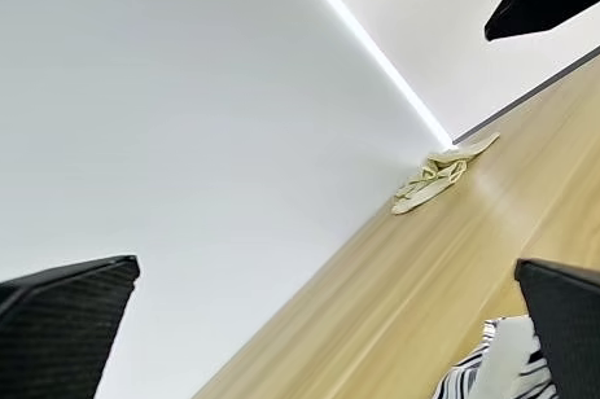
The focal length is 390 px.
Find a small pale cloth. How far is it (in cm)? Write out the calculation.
Position in the image: (441, 170)
Opposite edges: (395, 200), (495, 133)
Size in the image = sqrt((495 - 395)^2 + (200 - 133)^2) = 120 px
Physical size: about 24.8 cm
Distance from the camera = focal length * physical size / size in the image = 390 * 24.8 / 120 = 80.6 cm
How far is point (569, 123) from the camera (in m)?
0.545
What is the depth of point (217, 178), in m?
0.808
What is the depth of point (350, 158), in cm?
96.3
